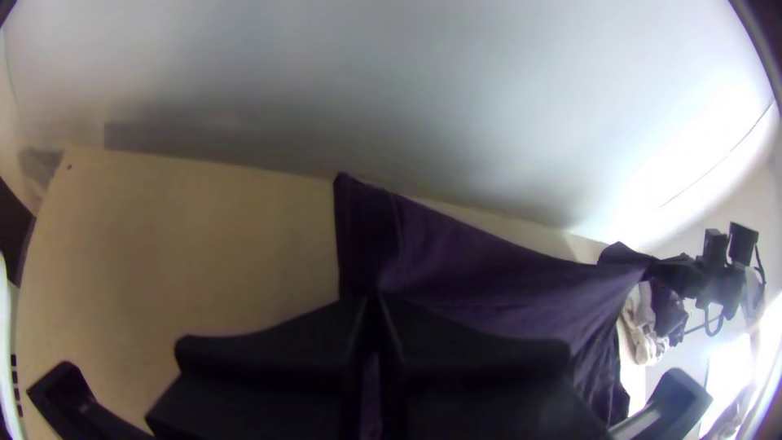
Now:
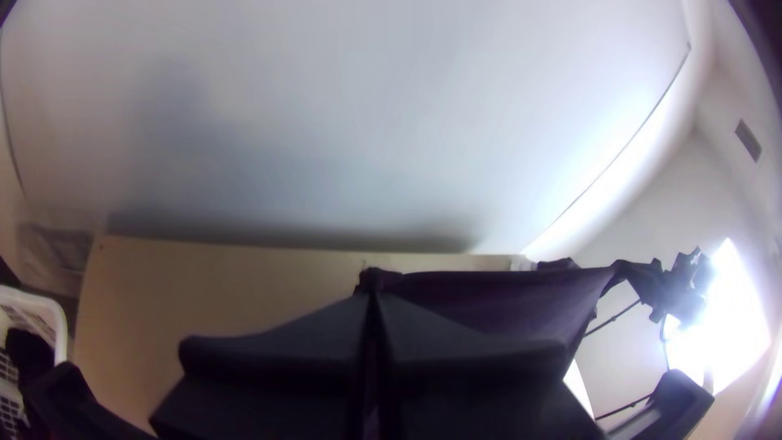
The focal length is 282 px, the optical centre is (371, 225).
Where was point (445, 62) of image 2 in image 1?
out of view
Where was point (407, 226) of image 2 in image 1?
[521, 185]
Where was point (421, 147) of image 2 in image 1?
[580, 78]
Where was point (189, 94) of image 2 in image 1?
out of view
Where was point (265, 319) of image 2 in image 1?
hidden
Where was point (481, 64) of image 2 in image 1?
[660, 0]
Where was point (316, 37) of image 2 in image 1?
out of view
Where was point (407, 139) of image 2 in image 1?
[570, 60]
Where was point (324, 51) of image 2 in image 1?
out of view
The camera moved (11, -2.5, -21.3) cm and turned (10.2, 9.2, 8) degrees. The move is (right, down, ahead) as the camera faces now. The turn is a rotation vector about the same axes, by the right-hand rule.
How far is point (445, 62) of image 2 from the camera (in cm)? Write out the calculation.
Match in image 1: out of view, so can't triangulate
Estimated depth: about 40.9 cm
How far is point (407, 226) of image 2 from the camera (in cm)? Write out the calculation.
Match in image 1: (521, 185)
Lens distortion: too large to triangulate
Estimated depth: about 76.8 cm
